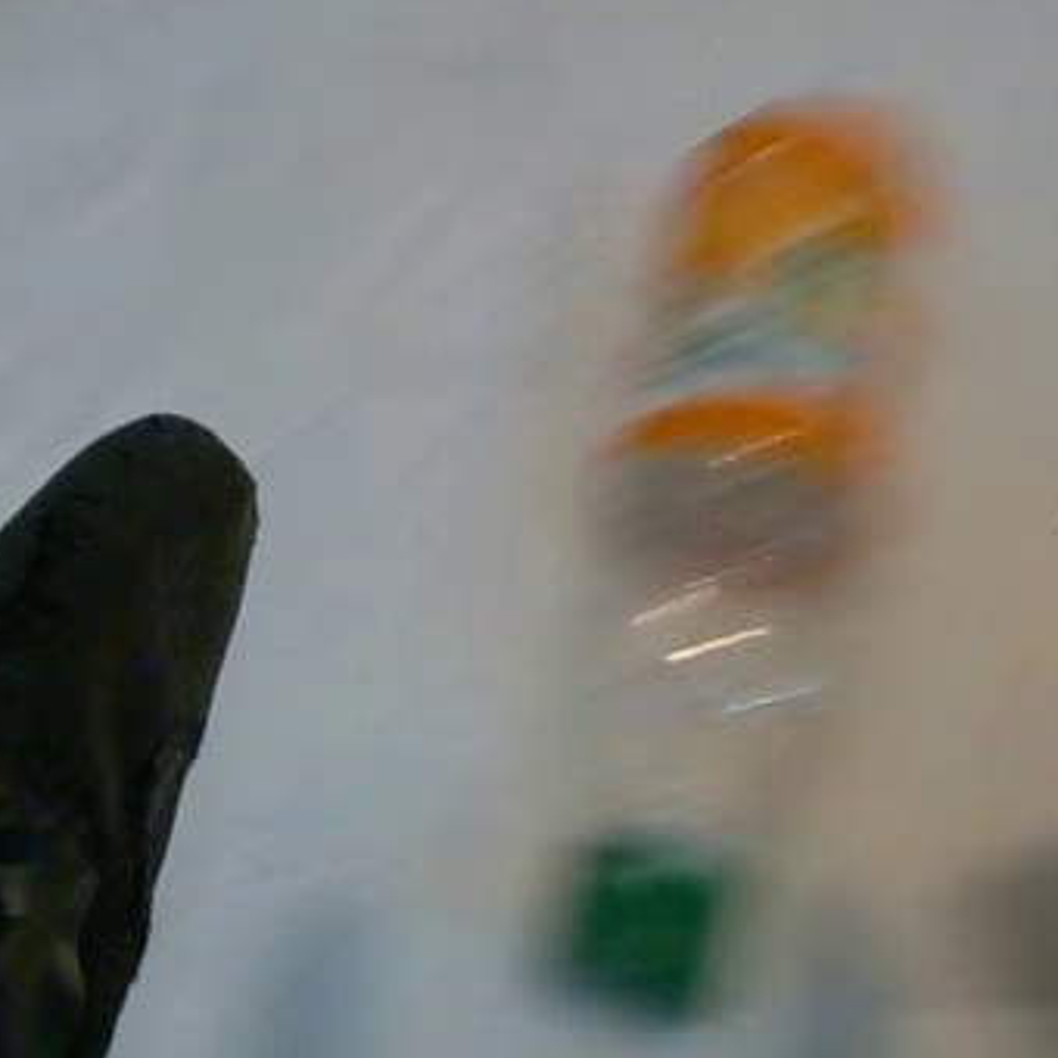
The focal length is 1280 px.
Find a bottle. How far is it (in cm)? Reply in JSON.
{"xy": [742, 462], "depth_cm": 23.2}
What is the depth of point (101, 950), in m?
0.070
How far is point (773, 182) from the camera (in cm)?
26.6
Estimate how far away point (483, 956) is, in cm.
22.2
